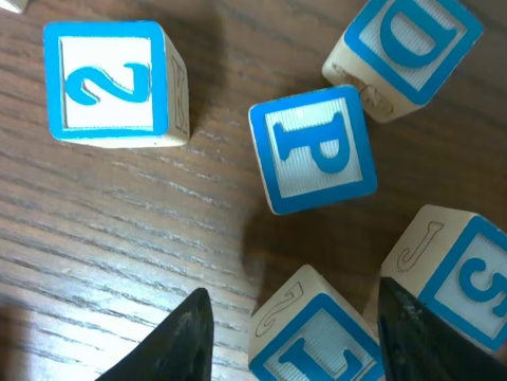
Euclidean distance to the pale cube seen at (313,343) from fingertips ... 1.1 cm
